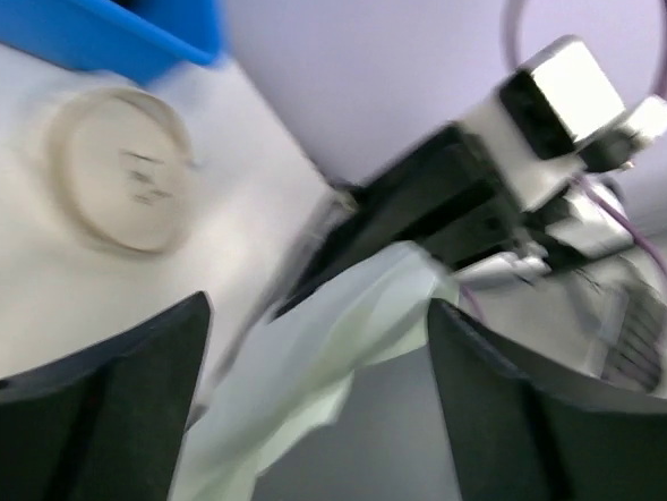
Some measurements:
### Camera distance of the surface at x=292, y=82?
0.750 m

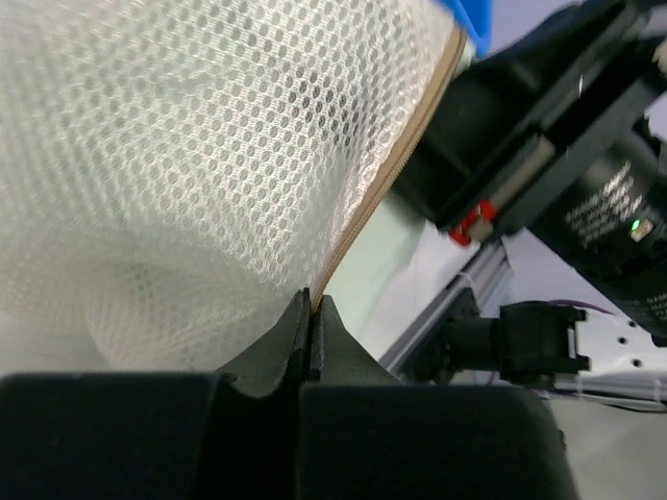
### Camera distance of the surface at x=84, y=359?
0.212 m

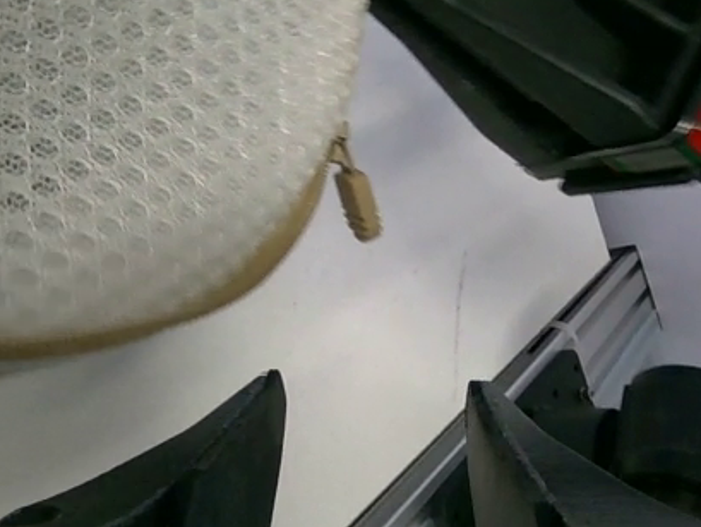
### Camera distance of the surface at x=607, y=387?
0.550 m

